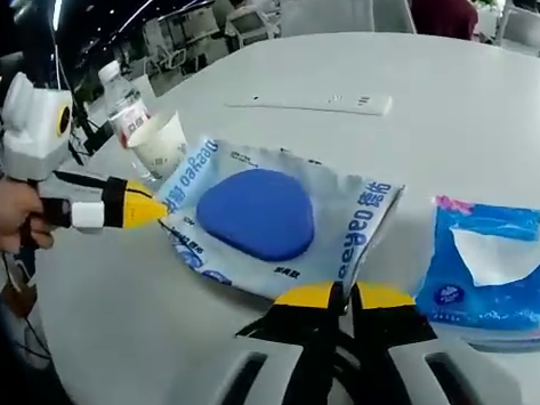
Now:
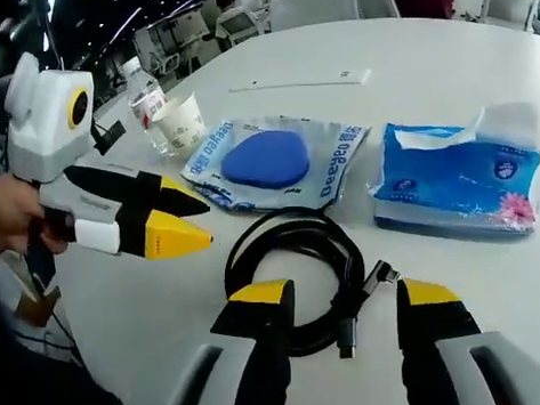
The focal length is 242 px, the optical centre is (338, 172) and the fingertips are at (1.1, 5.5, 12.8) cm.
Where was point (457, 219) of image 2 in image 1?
[500, 335]
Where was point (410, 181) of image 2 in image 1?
[455, 290]
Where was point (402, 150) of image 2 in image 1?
[458, 255]
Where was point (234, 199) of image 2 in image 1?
[206, 261]
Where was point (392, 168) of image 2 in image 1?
[438, 274]
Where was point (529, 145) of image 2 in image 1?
out of view
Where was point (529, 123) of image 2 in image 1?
out of view
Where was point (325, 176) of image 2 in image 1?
[338, 263]
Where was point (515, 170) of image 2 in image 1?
out of view
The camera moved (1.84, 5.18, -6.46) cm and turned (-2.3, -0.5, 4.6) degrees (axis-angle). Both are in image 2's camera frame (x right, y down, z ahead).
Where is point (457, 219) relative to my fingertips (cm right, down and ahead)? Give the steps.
Same point in image 1: (500, 335)
Lens distortion: too large to triangulate
Estimated depth ~ 16.4 cm
Right of the camera ~ 8.9 cm
Down from the camera ~ 3.5 cm
Offset = (right, down, depth) - fingertips = (8.9, 3.5, 16.4) - (1.1, 5.5, 12.8) = (7.8, -2.0, 3.6) cm
Between the fingers? no
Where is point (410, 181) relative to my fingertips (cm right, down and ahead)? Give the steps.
Same point in image 1: (455, 290)
Lens distortion: too large to triangulate
Estimated depth ~ 18.3 cm
Right of the camera ~ 5.6 cm
Down from the camera ~ 0.7 cm
Offset = (right, down, depth) - fingertips = (5.6, 0.7, 18.3) - (1.1, 5.5, 12.8) = (4.5, -4.8, 5.5) cm
Between the fingers? no
